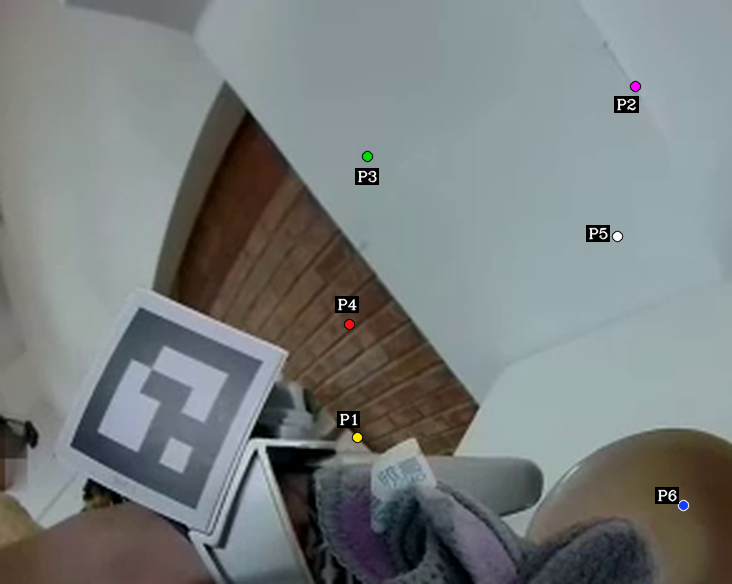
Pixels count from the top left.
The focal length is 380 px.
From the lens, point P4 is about 38.2 inches away.
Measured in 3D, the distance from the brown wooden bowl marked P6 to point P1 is 43.9 inches.
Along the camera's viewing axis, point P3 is 20.4 inches out.
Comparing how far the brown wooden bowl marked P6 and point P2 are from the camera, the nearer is the brown wooden bowl marked P6.
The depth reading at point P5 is 13.8 inches.
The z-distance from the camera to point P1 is 45.5 inches.
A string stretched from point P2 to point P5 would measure 6.0 inches.
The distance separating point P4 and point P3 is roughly 20.3 inches.
